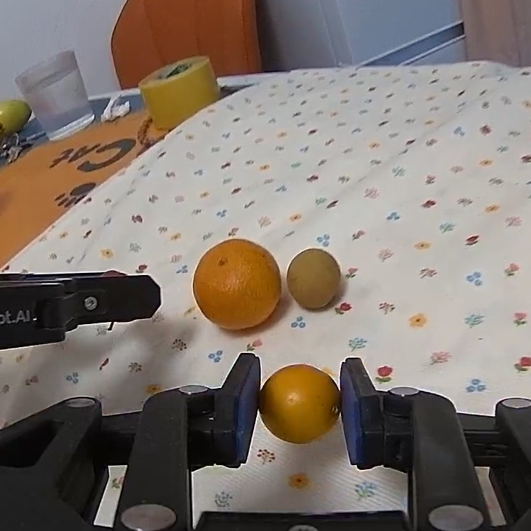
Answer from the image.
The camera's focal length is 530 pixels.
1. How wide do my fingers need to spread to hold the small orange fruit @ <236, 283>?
around 40 mm
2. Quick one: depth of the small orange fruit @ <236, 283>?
around 229 mm
